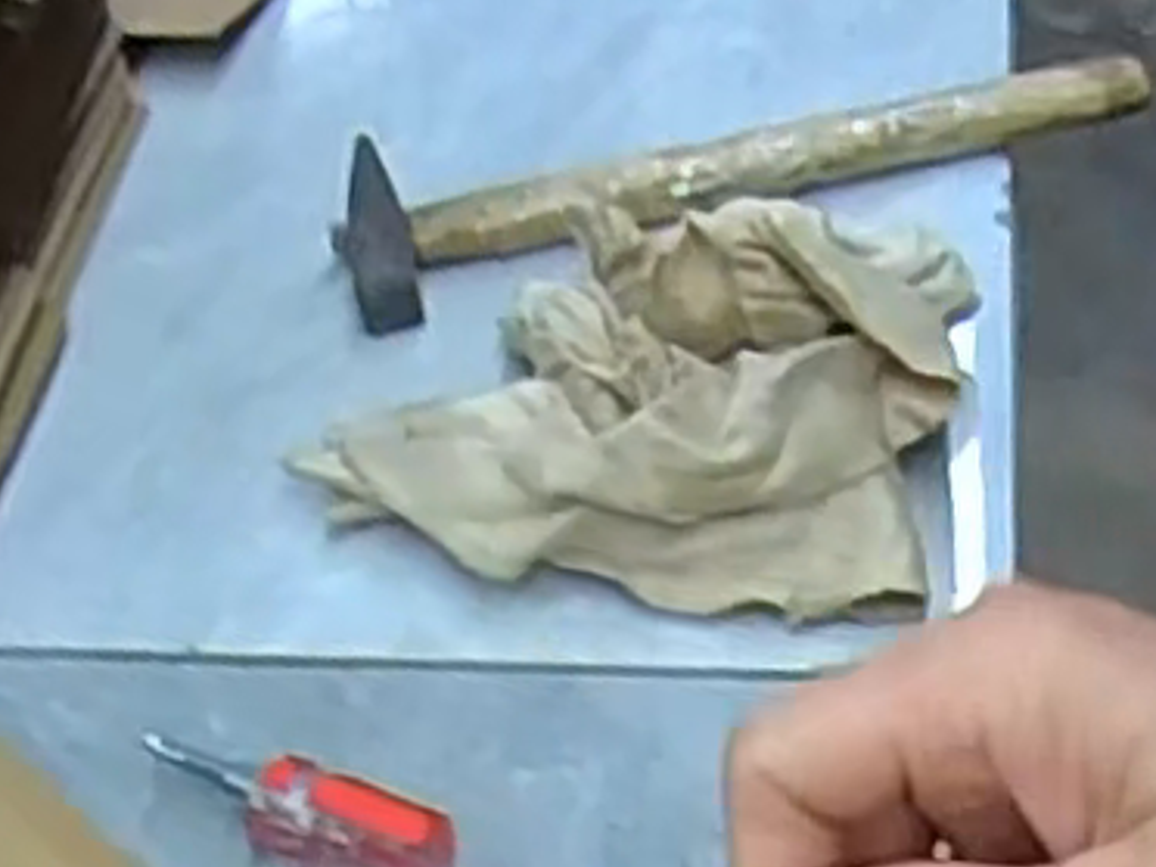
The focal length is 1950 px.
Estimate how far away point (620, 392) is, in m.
0.460
